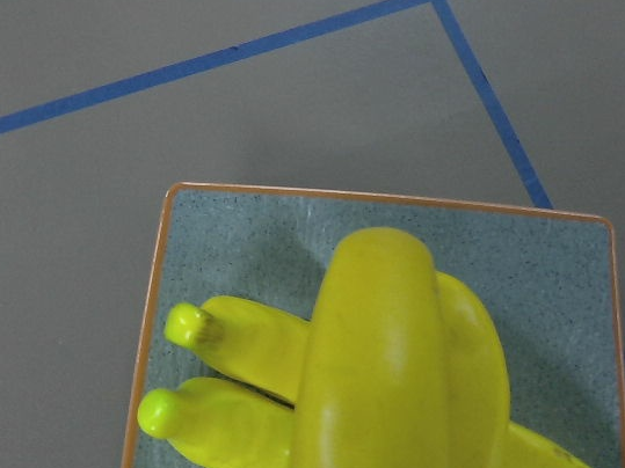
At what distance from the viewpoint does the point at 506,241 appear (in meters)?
0.253

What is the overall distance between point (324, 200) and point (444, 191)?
4.04 inches

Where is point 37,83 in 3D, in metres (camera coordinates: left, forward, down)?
(0.161, 0.317, -0.088)

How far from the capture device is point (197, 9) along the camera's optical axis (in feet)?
1.108

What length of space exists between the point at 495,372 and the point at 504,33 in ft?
0.865

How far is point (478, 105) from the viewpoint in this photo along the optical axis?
0.338m

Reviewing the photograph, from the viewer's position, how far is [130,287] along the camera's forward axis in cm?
29.3

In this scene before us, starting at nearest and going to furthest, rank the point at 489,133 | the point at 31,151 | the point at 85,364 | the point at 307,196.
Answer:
the point at 307,196 → the point at 85,364 → the point at 31,151 → the point at 489,133

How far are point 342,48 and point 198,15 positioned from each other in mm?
91

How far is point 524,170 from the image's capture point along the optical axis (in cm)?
32.9

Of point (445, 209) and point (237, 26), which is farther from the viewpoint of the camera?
point (237, 26)

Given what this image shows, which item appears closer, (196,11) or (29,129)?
(29,129)

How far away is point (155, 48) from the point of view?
0.329 m

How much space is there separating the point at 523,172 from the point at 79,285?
0.872ft

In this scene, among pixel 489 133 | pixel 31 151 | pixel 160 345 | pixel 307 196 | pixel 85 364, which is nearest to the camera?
pixel 160 345

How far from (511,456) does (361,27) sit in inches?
10.30

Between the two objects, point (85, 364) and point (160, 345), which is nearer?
point (160, 345)

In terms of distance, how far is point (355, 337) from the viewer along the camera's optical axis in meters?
0.132

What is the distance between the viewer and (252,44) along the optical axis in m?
0.335

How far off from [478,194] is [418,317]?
0.684 feet

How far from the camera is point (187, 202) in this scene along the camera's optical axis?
23.9 centimetres

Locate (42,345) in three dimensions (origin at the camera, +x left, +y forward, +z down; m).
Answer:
(0.142, 0.283, 0.059)

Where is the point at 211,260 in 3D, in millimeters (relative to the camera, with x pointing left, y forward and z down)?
(45, 239, 12)
